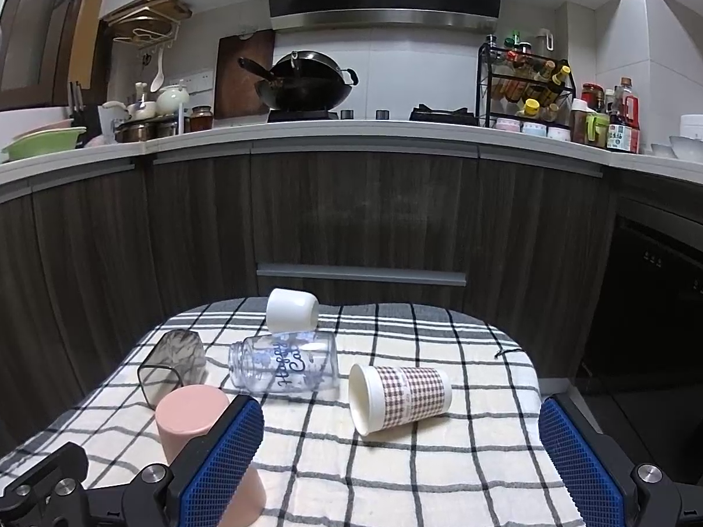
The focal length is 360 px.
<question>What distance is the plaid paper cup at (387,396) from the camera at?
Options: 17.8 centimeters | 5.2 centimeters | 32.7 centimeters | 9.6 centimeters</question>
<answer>32.7 centimeters</answer>
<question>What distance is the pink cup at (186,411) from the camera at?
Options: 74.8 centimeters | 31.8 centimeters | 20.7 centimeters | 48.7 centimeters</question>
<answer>20.7 centimeters</answer>
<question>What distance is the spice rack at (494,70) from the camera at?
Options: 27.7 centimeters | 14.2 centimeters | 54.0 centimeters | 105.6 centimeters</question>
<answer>105.6 centimeters</answer>
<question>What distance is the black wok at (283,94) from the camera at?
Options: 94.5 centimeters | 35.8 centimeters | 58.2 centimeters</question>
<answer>94.5 centimeters</answer>
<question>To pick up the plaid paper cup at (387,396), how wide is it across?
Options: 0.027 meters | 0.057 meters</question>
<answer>0.057 meters</answer>
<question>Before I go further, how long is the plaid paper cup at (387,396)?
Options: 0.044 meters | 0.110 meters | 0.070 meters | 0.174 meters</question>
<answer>0.110 meters</answer>
